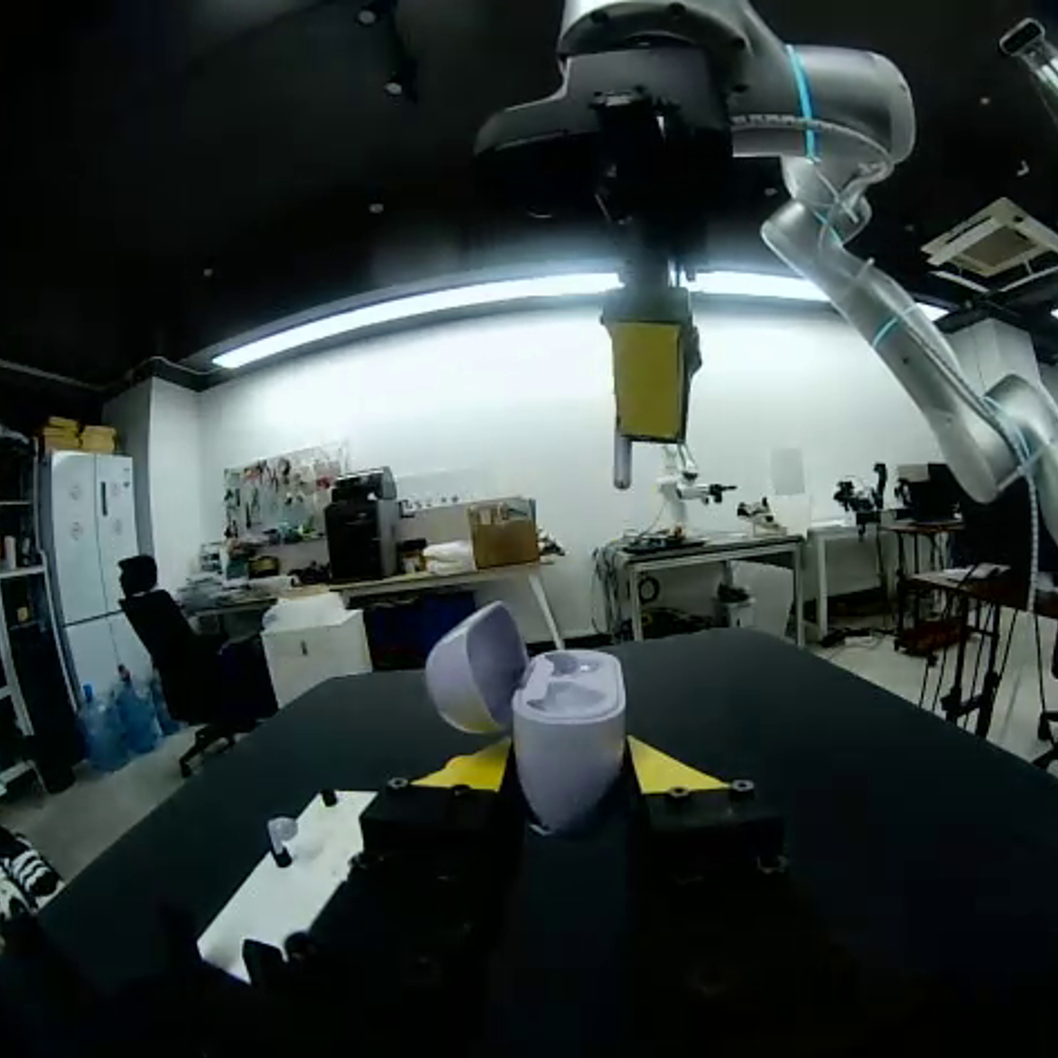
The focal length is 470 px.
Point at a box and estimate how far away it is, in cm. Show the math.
Position in the image: (503, 525)
Edge pixels: (499, 501), (508, 563)
Size in the image = √((508 − 499)² + (563 − 501)²) = 63 px
Real size ≈ 33.1 cm
Distance from the camera = focal length × real size / size in the image = 470 × 33.1 / 63 = 246.9 cm
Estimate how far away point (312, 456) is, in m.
2.958
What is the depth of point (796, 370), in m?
3.121
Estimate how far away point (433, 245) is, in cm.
249.1
